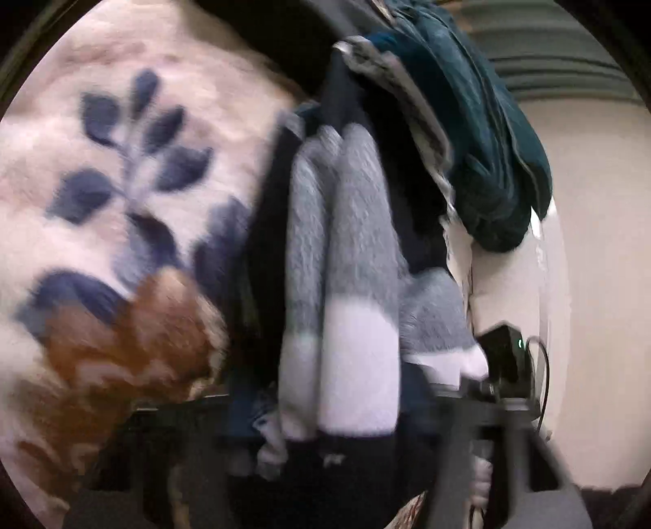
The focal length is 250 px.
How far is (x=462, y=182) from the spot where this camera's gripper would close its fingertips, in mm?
501

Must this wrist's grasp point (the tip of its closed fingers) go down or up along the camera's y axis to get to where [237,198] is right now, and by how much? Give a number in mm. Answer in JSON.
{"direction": "up", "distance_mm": 68}

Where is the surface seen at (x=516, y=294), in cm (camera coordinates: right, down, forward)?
(75.0, 8.1, 78.1)

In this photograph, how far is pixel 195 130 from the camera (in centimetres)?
8.5

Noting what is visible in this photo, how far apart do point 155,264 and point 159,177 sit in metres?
0.034

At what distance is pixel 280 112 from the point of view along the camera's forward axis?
12.2 cm

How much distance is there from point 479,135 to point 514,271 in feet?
2.209

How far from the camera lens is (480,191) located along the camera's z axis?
0.451 m

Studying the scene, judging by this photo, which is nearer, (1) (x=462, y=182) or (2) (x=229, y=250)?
(2) (x=229, y=250)

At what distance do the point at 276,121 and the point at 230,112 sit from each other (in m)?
0.030

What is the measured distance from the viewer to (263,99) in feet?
0.368

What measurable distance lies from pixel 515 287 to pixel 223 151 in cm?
106.3

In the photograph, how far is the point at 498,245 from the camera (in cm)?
80.7

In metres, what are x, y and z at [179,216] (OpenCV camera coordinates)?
(-0.057, -0.022, 0.082)

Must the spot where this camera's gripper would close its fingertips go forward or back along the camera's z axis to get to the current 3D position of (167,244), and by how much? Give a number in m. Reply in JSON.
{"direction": "back", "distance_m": 0.052}

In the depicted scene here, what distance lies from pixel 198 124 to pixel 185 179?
0.094 ft

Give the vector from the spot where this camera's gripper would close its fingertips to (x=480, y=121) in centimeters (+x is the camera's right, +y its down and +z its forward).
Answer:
(32.5, -35.8, 25.2)

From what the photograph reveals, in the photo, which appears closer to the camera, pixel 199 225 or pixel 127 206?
pixel 127 206

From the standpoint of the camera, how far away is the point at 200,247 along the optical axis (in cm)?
8.9

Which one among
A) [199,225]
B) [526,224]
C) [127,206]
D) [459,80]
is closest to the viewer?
[127,206]

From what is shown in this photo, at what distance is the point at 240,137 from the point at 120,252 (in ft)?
0.250

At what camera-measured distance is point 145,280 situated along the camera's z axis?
0.073m

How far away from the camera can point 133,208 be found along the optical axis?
0.068 meters

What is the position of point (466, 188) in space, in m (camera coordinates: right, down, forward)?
(0.309, -0.190, 0.470)

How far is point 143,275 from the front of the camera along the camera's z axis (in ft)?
0.236

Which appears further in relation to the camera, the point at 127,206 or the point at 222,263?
the point at 222,263

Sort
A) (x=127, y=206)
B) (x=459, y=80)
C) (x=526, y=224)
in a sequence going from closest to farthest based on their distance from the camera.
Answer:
1. (x=127, y=206)
2. (x=459, y=80)
3. (x=526, y=224)
